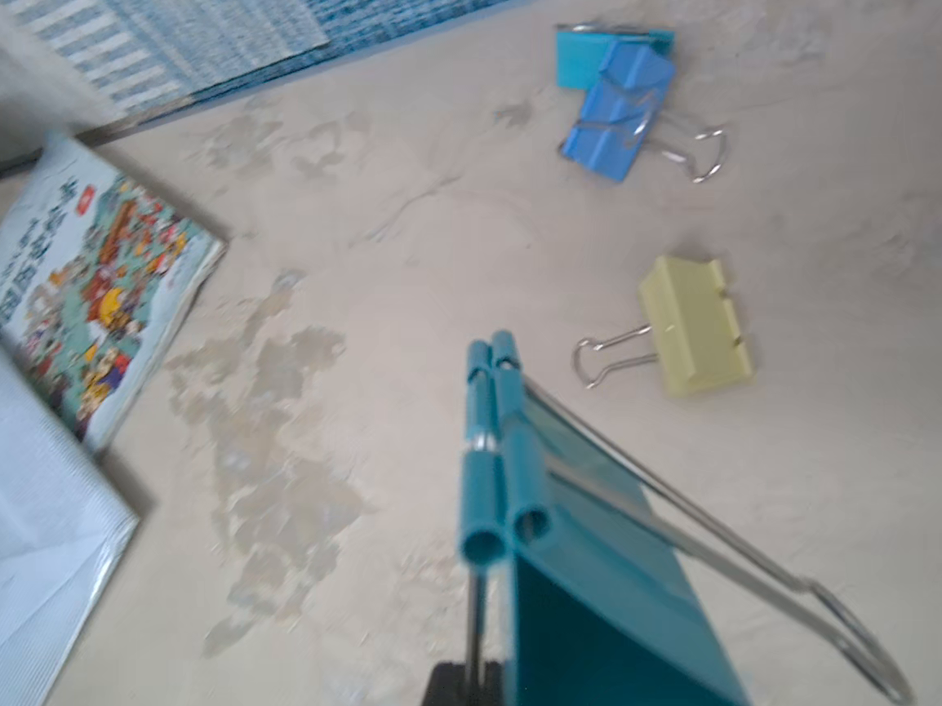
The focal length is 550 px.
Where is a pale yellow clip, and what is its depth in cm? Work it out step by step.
Pixel: (699, 326)
Opposite edges: (573, 351), (735, 310)
Size in the image = sqrt((735 - 573)^2 + (351 - 310)^2) = 167 px
True size ≈ 7.2 cm
Depth = focal length * true size / size in the image = 550 * 7.2 / 167 = 23.7 cm
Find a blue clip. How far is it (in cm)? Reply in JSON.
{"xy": [616, 111], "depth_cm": 25.0}
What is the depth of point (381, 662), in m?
0.261
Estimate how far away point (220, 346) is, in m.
0.350
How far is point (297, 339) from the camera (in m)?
0.329
